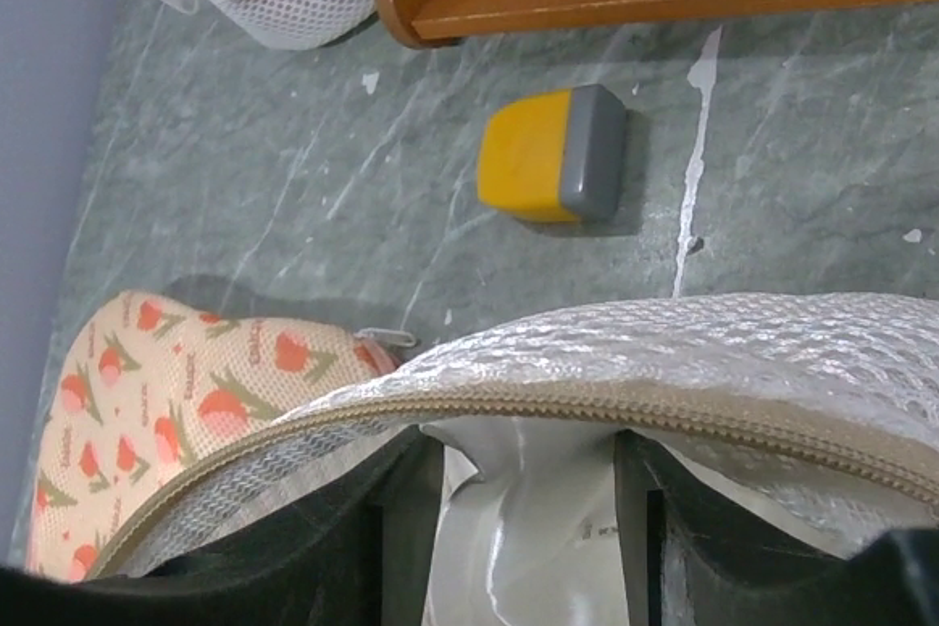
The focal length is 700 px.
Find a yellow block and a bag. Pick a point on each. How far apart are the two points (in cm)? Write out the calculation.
Yellow block: pixel (525, 133), depth ≈ 25.0 cm
Bag: pixel (796, 433), depth ≈ 9.5 cm
Gap in the image plane ≈ 10.0 cm
Depth gap = 25.0 - 9.5 = 15.5 cm
Total distance = √(gap in the image plane² + depth gap²) = √(10.0² + 15.5²) = 18.4 cm
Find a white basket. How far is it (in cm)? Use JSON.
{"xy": [297, 8], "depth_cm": 32.9}
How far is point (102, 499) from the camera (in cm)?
37.8
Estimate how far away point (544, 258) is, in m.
0.266
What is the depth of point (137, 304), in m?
0.368
